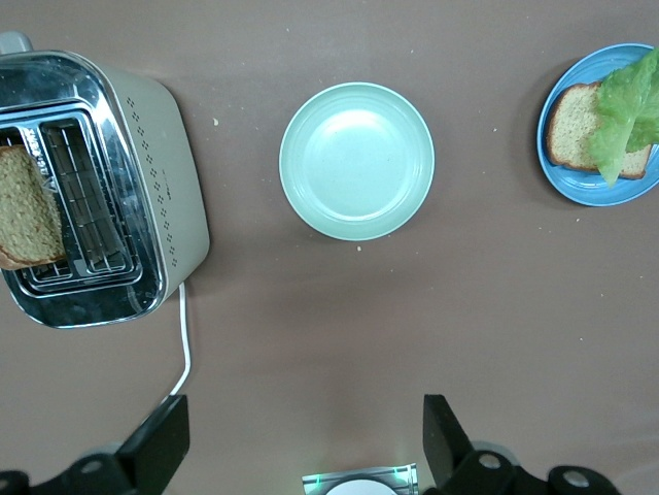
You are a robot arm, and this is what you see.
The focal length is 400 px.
When adding a border on one side to centre the bread slice at (31,224), which side is left without a border, right or left?
right
Turning the image 90 degrees clockwise, in which half would the toaster at (101,131) land, bottom or top?
top
Discarding the one that sits higher in the picture, which of the bread slice at (31,224) or the toaster at (101,131) is kept?
the bread slice
For a narrow frame that holds only half the photo, right or left, which half should go in so the toaster at (101,131) is included?
left
After rotating the image 180 degrees, would the bread slice at (31,224) be shown lower than the toaster at (101,131)?
no
To approach the bread slice at (31,224) from its side facing away from the gripper, should you come in from the right or left, in the camera's view?
left
